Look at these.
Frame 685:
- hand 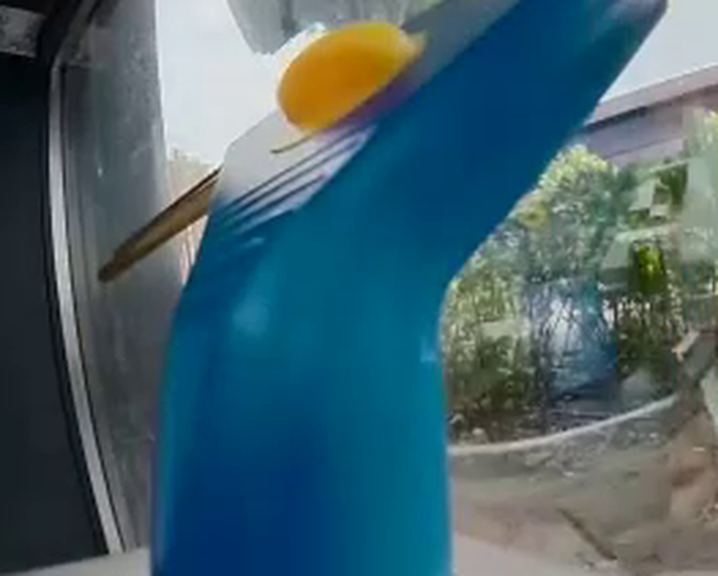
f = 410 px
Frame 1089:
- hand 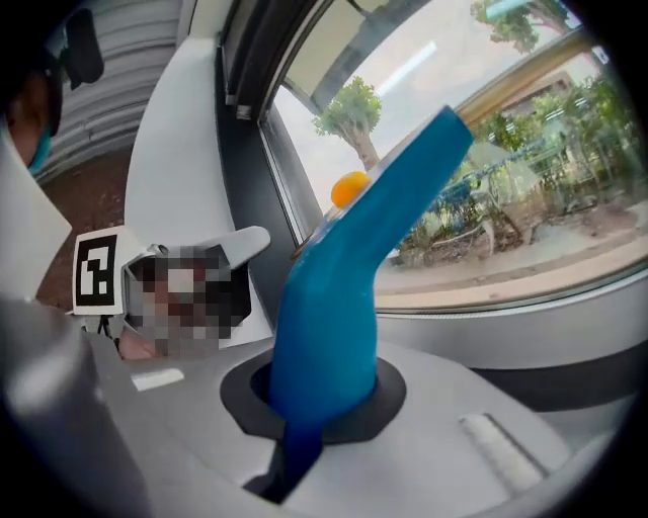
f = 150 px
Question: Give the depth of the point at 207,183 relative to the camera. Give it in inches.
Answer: Roughly 11.3 in

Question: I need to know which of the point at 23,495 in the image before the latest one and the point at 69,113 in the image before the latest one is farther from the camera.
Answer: The point at 69,113 in the image before the latest one

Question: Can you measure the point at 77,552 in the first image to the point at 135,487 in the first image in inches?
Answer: Roughly 2.9 in

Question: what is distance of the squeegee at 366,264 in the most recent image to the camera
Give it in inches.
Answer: Roughly 2.0 in

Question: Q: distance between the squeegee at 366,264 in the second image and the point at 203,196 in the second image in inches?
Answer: Roughly 15.4 in

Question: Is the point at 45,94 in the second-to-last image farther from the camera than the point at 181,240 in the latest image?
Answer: Yes

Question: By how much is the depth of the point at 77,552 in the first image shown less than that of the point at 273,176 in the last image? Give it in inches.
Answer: 3.5 in

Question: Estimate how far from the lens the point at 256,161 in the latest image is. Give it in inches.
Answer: Roughly 12.8 in

